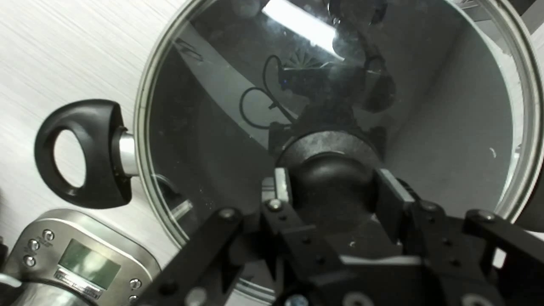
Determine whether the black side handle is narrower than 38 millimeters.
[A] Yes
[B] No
[B] No
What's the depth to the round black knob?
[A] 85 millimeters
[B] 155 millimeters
[B] 155 millimeters
